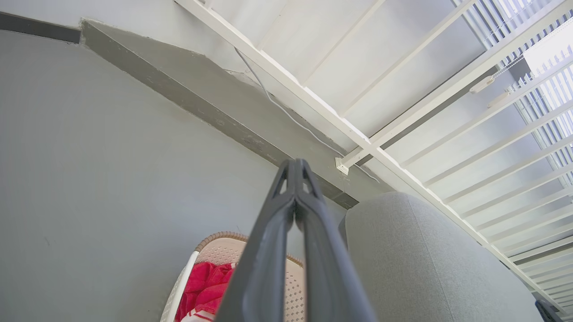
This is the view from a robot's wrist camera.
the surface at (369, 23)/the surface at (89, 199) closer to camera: surface at (89, 199)
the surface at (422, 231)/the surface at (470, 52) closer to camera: surface at (422, 231)
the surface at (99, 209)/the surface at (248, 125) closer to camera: surface at (99, 209)
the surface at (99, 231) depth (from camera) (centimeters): 39.6
